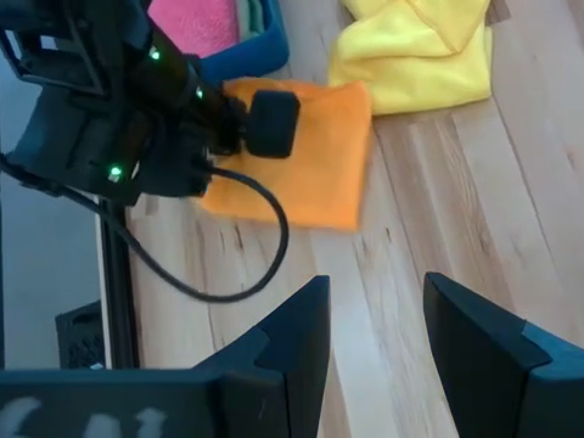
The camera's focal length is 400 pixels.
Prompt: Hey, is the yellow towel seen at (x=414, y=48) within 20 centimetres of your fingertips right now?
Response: No

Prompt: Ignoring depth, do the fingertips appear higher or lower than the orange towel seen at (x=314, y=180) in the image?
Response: Lower

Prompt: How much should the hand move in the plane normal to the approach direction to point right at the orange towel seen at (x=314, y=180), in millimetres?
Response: Left by 36 millimetres / down by 42 millimetres

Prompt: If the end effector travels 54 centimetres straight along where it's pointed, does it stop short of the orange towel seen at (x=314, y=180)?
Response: No

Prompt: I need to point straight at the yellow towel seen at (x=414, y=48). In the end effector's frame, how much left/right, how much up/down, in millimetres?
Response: Right by 64 millimetres / up by 86 millimetres

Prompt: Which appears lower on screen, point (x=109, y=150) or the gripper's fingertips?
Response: The gripper's fingertips

